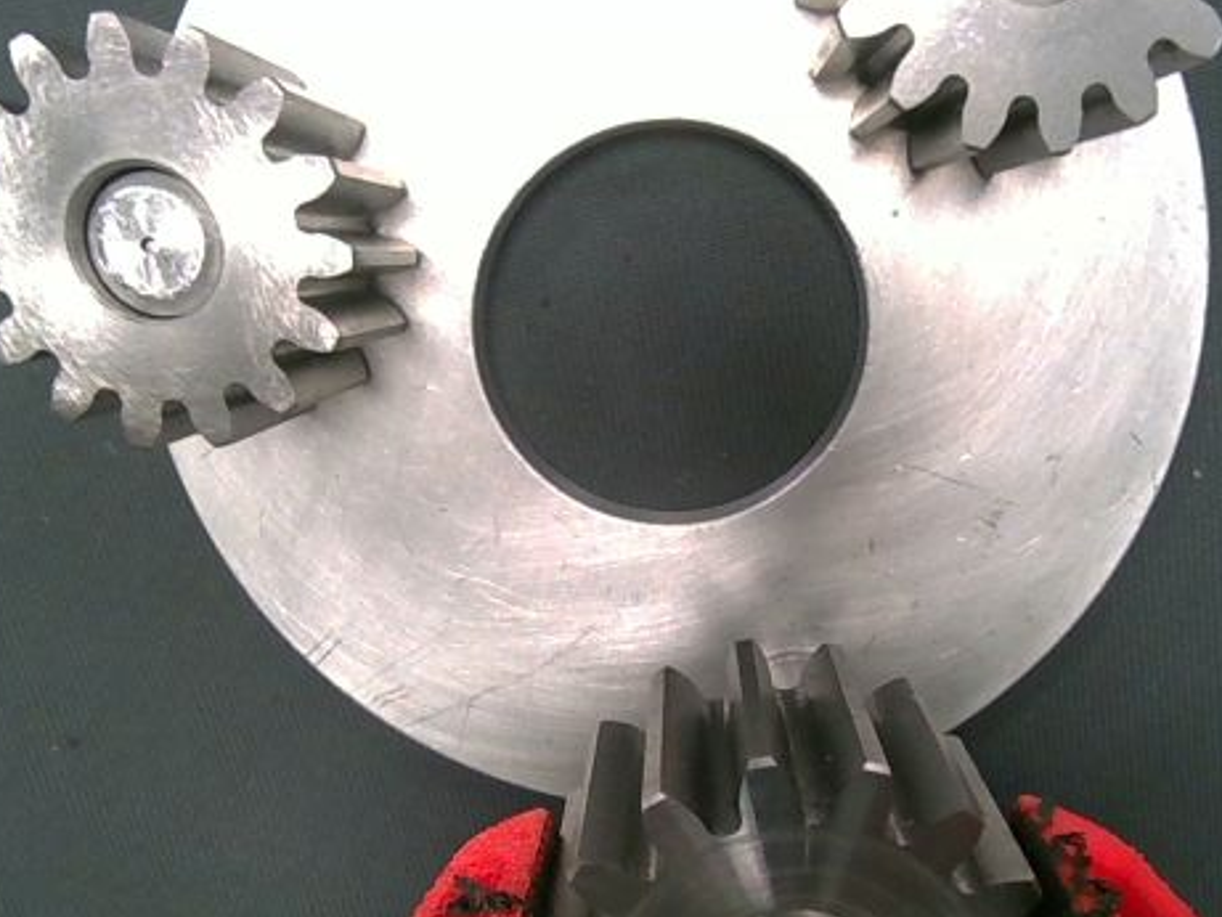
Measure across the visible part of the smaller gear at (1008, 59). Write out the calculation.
Actual span ≈ 4.1 cm
Opposite edges: (820, 59), (1207, 59)
Span in pixels = 1207 - 820 = 387 px
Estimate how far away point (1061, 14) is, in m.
0.097
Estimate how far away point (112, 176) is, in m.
0.103
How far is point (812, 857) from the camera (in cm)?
7.8
